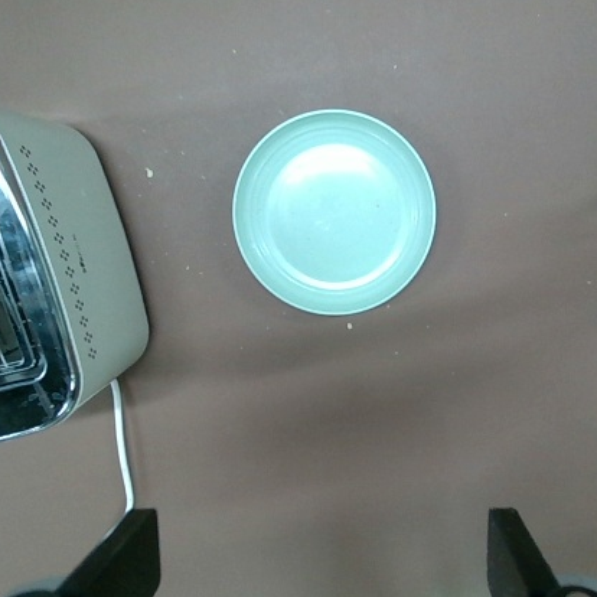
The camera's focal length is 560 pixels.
Q1. You're trying to reach the toaster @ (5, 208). Move left or right?
A1. For the toaster, it's left.

Q2. How far does the hand have to reach forward to get level with the toaster, in centimetres? Round it.
A2. Looks like 23 centimetres.

Q3. Should the gripper go up or down in the onboard camera view so it's aimed squarely at the toaster?
A3. The gripper should go up.

